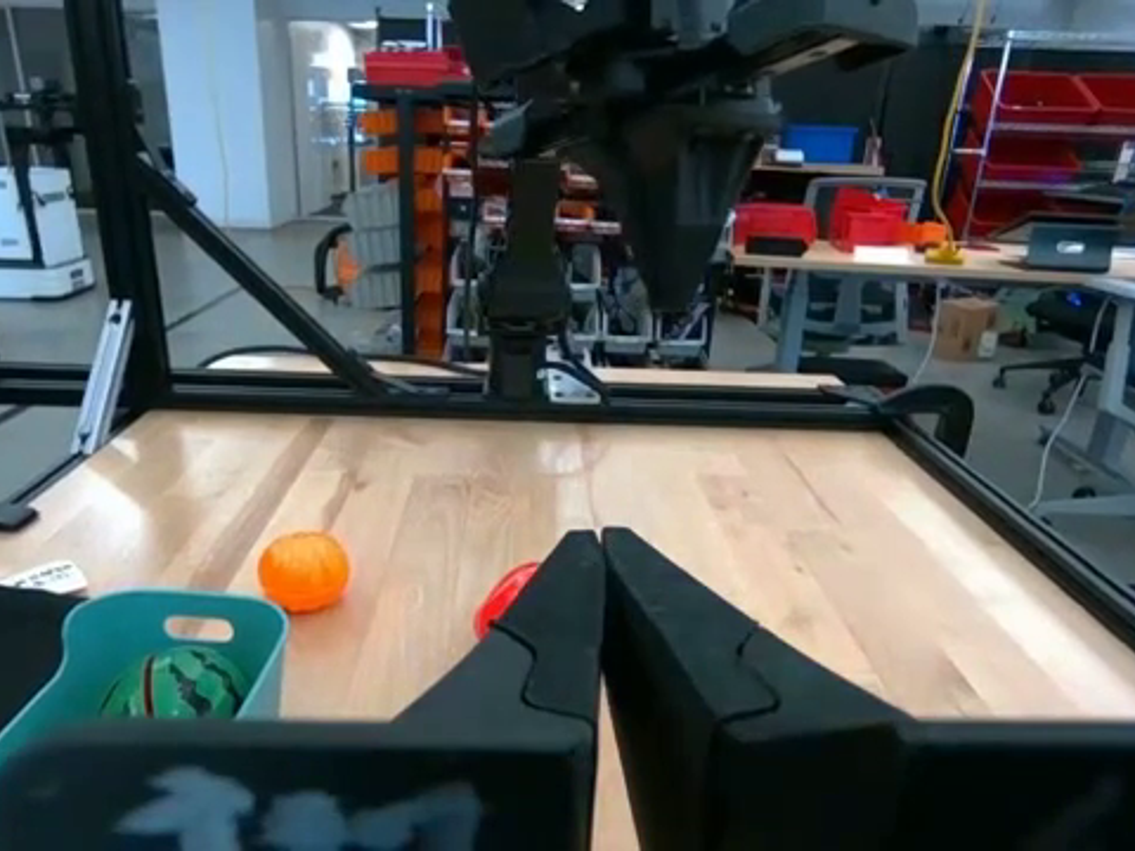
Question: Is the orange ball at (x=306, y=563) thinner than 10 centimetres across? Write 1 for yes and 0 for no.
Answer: 1

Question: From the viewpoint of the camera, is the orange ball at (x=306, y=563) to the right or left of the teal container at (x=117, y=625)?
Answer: right

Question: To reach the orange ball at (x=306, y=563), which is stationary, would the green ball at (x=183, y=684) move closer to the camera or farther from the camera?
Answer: farther

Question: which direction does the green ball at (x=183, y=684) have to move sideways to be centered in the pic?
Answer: right

